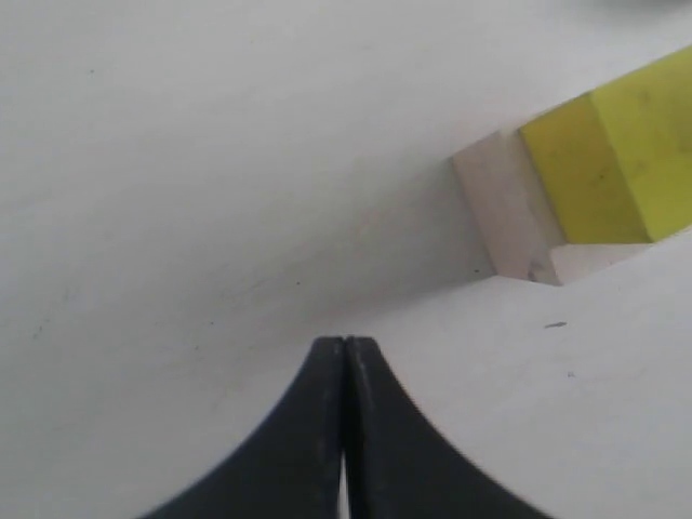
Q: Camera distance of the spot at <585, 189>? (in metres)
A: 0.213 m.
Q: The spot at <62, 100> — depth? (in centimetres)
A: 30.6 cm.
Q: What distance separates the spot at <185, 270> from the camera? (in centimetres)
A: 31.1 cm.
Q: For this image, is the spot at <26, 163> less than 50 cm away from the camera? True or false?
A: True.
